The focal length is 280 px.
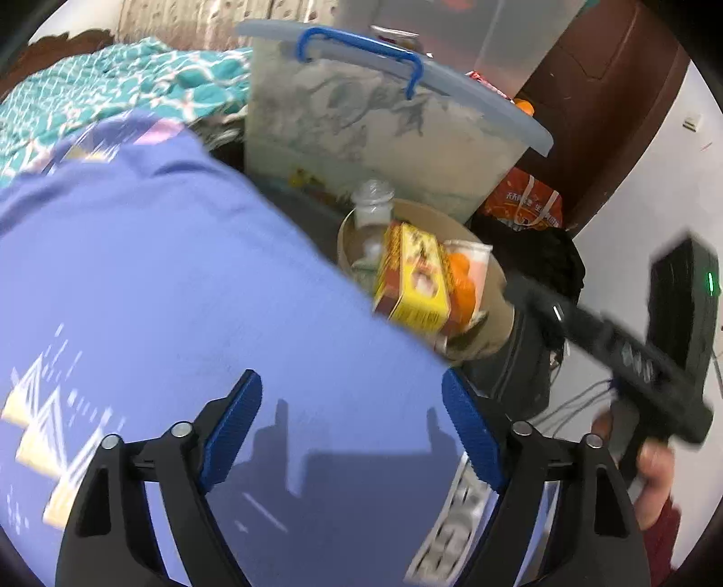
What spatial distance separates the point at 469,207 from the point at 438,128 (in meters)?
0.122

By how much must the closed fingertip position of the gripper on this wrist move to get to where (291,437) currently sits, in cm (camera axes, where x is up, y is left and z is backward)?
(-3.7, 3.4, -0.4)

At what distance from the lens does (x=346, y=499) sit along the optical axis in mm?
122

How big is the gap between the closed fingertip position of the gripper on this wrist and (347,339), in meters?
0.049

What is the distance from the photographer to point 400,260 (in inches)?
8.48

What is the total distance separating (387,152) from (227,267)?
0.811 ft

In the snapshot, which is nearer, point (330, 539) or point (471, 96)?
point (330, 539)

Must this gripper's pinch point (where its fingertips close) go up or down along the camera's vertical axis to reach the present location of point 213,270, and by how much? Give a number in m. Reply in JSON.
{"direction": "up", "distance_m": 0.058}

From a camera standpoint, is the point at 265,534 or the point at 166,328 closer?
the point at 265,534

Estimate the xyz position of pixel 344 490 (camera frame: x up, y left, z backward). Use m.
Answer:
(-0.101, 0.006, -0.125)

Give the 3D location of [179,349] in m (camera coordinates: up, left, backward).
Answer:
(-0.027, 0.105, -0.141)

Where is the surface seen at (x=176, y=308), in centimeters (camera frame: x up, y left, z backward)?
(-0.3, 11.6, -15.4)

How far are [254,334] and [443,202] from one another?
0.296 meters

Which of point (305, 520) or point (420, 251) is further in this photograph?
point (420, 251)

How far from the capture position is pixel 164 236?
17.9 cm

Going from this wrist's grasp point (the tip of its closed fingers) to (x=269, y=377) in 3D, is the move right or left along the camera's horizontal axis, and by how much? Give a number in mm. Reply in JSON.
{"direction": "left", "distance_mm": 49}

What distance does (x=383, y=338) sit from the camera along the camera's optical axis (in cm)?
18.5

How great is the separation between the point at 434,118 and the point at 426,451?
1.060 feet

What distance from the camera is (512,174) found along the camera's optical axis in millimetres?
806

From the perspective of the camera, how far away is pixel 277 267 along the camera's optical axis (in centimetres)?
19.4

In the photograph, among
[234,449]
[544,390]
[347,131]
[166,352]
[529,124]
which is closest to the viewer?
[234,449]

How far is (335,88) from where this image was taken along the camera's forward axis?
27.0 cm

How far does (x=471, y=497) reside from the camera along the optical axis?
0.450 ft

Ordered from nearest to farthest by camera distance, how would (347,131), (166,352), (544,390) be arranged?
1. (166,352)
2. (347,131)
3. (544,390)

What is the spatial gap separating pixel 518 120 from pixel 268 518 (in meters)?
0.380

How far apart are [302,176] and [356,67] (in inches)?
7.69

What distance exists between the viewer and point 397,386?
6.64 inches
